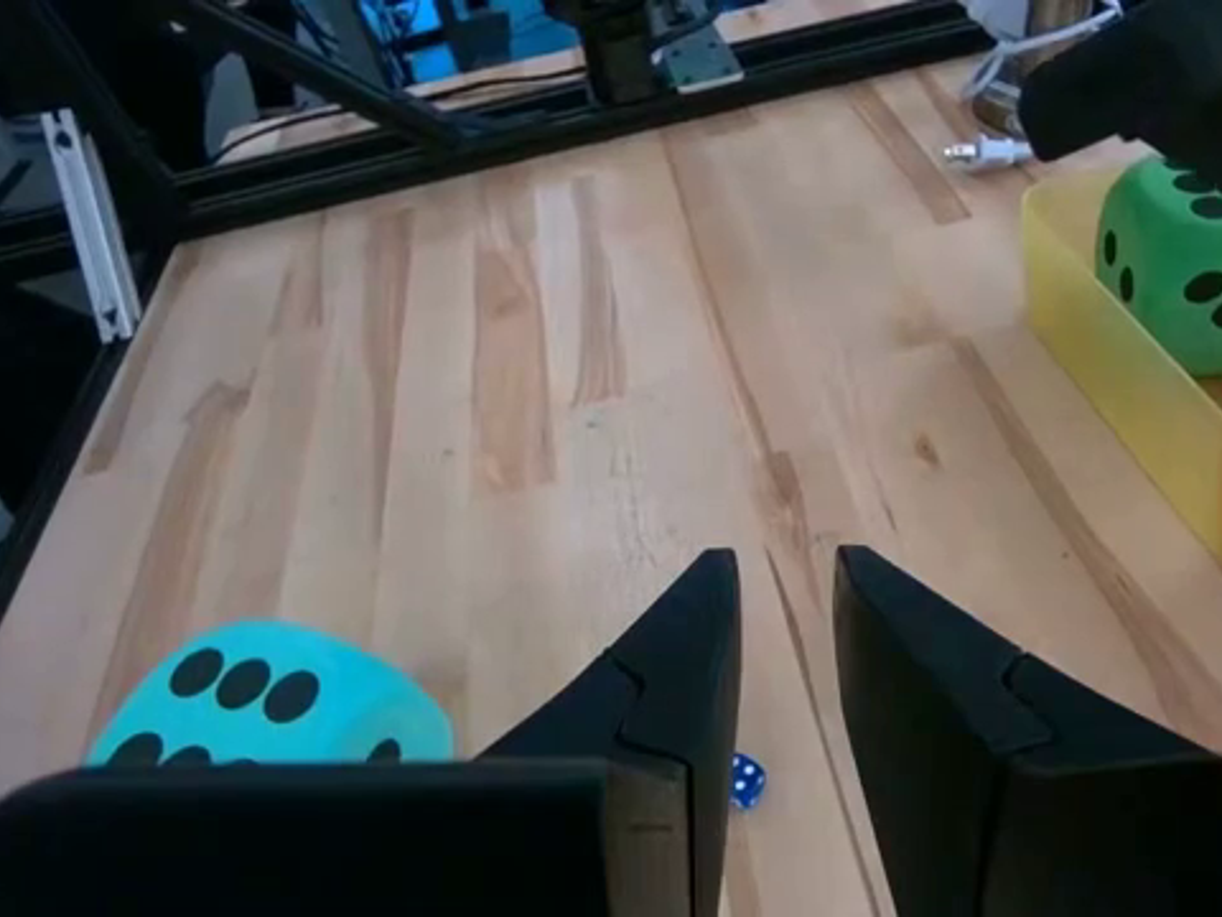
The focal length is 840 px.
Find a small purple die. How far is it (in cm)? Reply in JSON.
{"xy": [754, 767], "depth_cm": 29.1}
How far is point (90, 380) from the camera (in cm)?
50.8
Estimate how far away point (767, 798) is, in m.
0.290
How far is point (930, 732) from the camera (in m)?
0.072
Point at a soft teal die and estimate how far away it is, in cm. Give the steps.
Pixel: (266, 696)
Endpoints: (132, 695), (420, 690)
Apparent size = √((420 - 132)² + (695 - 690)²) = 288 px
Actual size ≈ 8.6 cm
Depth = focal length · actual size / apparent size = 840 · 8.6 / 288 = 25.1 cm
